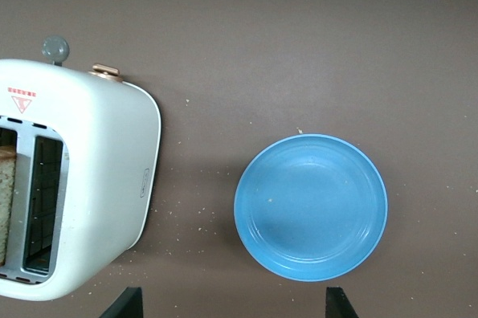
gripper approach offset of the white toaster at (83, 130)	4.4 inches
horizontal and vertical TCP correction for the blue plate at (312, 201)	3.4 inches to the right; 0.2 inches up
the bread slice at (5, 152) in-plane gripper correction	8.1 inches to the left; 2.9 inches up
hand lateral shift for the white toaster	5.4 inches to the left
